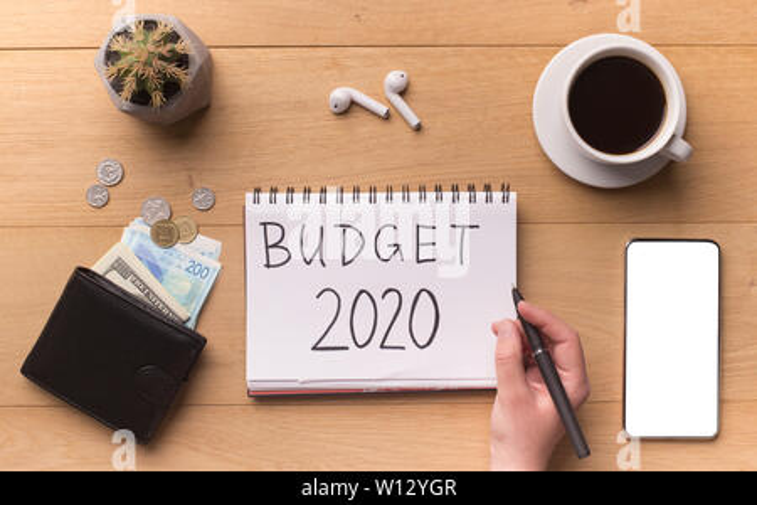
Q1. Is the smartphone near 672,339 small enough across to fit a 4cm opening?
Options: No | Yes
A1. No

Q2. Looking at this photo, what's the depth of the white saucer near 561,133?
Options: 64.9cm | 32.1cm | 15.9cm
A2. 64.9cm

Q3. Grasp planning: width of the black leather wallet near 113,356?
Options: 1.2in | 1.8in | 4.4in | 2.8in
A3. 4.4in

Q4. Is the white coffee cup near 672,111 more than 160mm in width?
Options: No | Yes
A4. No

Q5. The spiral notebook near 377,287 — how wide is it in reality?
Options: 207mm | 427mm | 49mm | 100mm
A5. 207mm

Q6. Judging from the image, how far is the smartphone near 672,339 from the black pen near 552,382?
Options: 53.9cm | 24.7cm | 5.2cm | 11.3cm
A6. 11.3cm

